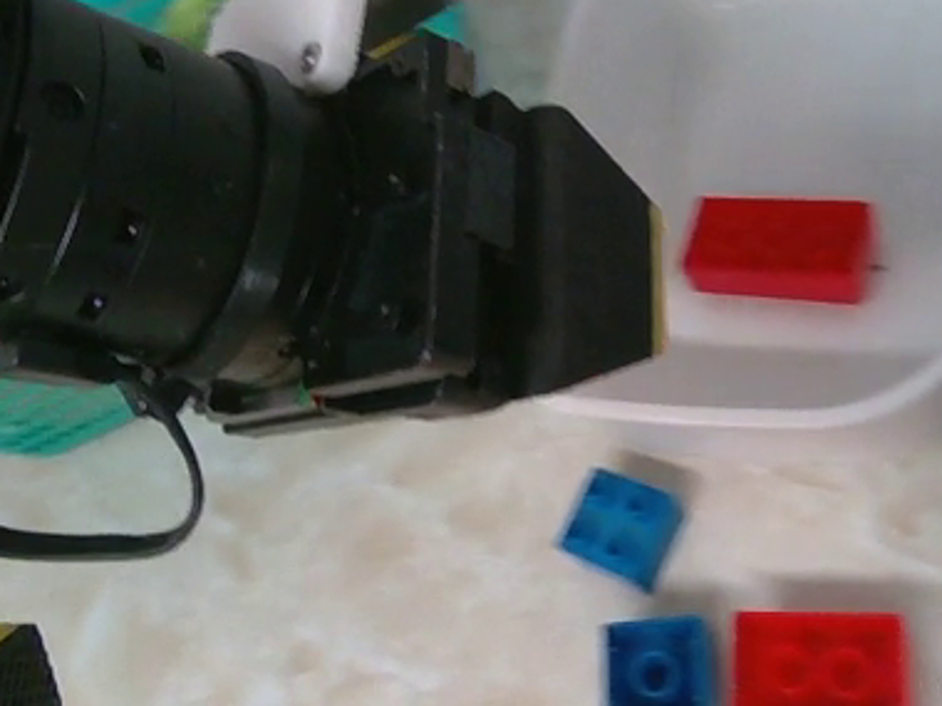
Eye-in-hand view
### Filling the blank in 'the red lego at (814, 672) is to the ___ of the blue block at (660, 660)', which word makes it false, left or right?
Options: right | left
left

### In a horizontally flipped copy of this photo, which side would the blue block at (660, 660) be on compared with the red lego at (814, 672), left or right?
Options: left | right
right

